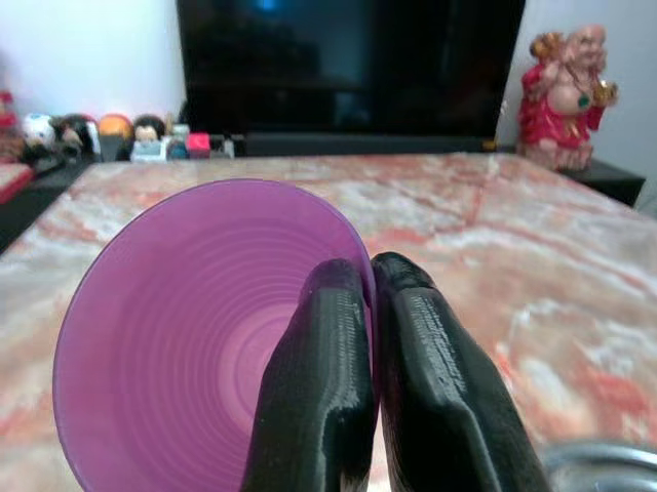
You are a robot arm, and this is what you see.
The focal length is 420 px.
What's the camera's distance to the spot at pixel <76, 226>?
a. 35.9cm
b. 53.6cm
b
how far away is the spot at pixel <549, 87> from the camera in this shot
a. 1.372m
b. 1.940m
a
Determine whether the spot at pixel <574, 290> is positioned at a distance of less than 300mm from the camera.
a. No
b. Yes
a
